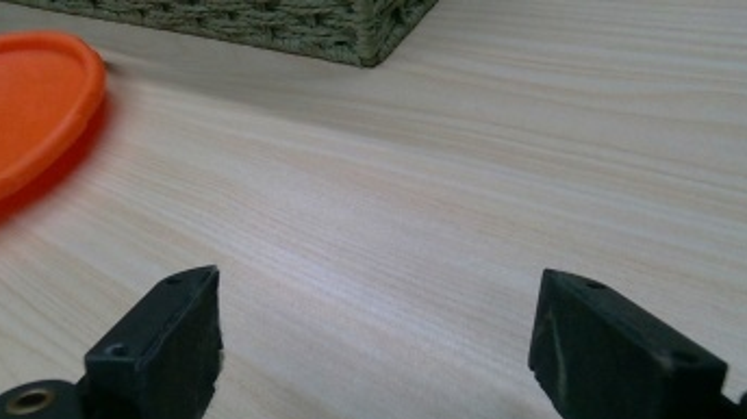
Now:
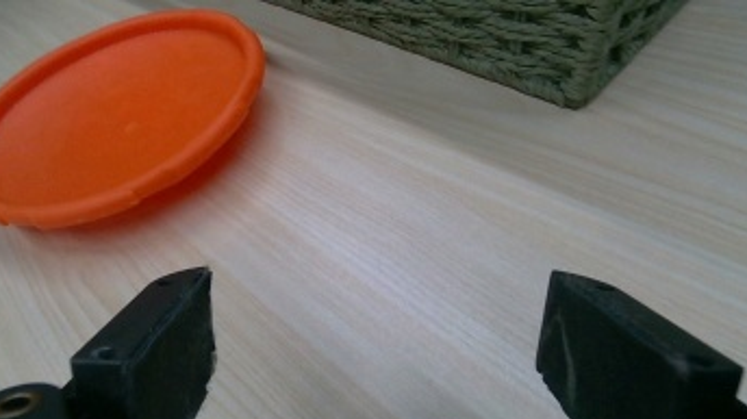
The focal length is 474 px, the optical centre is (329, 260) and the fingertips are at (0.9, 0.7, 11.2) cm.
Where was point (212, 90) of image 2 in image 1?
[57, 102]
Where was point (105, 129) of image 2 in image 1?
out of view
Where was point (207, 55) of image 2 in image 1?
[52, 73]
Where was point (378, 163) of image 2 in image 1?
[207, 138]
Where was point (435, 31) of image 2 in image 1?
[248, 19]
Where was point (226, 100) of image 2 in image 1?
[70, 108]
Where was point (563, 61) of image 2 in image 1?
[347, 26]
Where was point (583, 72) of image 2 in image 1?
[363, 32]
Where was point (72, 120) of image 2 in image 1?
out of view
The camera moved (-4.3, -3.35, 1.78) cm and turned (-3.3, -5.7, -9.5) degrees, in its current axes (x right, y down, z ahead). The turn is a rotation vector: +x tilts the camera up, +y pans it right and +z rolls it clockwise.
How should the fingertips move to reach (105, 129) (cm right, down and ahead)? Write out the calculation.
Same point in image 1: out of view, so can't triangulate
Depth by eye ≈ 23.1 cm
Right of the camera = (x − centre x) × depth ÷ focal length = (105 − 329) × 23.1 ÷ 474 = -10.9 cm
Down from the camera = (y − centre y) × depth ÷ focal length = (129 − 260) × 23.1 ÷ 474 = -6.4 cm
From the fingertips = (right, down, depth) − fingertips = (-10.9, -6.4, 23.1) − (0.9, 0.7, 11.2) = (-11.8, -7.1, 11.9) cm
Would closing now pinch that exact spot? no
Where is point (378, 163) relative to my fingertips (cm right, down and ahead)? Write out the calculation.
Same point in image 1: (207, 138)
Lens distortion: small
Without the rotation = (207, 138) rotated by (3.3, 5.7, 9.5) degrees = (278, 96)
Shift in x = 278 − 378 = -100 px
Pixels from centre = 278 − 329 = -51 px
Depth = (focal length × move right − pixels from centre × move ahead) ÷ shift = (474 × (-4.3) − (-51) × 1.78) ÷ (-100) = (-2038.2 − (-90.78)) ÷ (-100) = -1947.42 ÷ (-100) = 19.5 cm
Right of the camera = (x − centre x) × depth ÷ focal length = (378 − 329) × 19.5 ÷ 474 = 2.0 cm
Down from the camera = (y − centre y) × depth ÷ focal length = (163 − 260) × 19.5 ÷ 474 = -4.0 cm
From the fingertips = (right, down, depth) − fingertips = (2.0, -4.0, 19.5) − (0.9, 0.7, 11.2) = (1.1, -4.7, 8.3) cm
Would closing now pinch that exact spot? no
